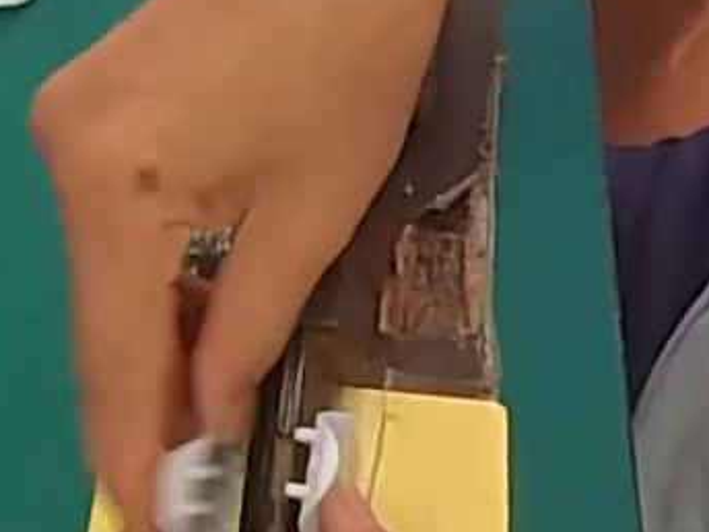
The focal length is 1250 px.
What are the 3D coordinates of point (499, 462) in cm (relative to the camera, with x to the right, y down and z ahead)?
(3.8, 5.2, 33.3)

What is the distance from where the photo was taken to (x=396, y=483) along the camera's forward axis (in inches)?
12.87

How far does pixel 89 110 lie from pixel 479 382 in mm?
144

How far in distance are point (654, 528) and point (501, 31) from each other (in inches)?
7.59

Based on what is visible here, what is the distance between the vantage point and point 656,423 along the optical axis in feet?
1.583

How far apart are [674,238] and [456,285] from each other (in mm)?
214

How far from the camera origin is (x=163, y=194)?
24.2cm

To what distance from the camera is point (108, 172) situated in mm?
238

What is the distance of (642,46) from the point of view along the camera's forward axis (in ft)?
2.304

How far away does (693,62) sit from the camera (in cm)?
71.7

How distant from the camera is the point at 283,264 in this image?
0.887 ft

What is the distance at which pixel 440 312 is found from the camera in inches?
13.75

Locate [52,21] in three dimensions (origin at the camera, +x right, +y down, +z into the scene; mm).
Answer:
(-96, -77, 392)

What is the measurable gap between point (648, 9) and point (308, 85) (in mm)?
469

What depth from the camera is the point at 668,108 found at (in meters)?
0.750

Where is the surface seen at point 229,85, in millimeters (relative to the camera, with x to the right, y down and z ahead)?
(-25, -36, 246)
